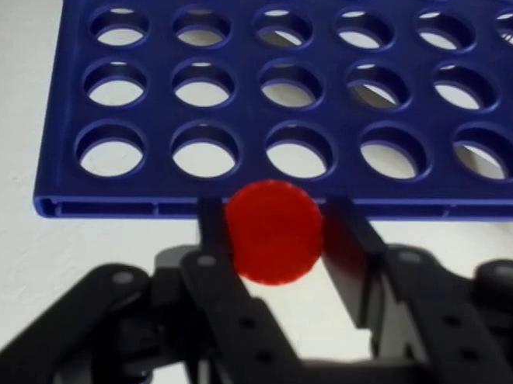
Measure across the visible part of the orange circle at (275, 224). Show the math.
Real span ≈ 3.0 cm
Edge pixels: (267, 180), (286, 283)
Span in pixels = √((286 − 267)² + (283 − 180)²) = 105 px
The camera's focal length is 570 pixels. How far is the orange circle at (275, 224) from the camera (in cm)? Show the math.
Distance = focal length × real span / span in pixels = 570 × 3.0 / 105 = 16.3 cm
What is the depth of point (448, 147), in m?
0.21
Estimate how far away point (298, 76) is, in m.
0.23
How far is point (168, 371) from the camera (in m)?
0.32
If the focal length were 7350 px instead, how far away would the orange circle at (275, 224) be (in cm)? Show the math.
Distance = focal length × real span / span in pixels = 7350 × 3.0 / 105 = 210.0 cm
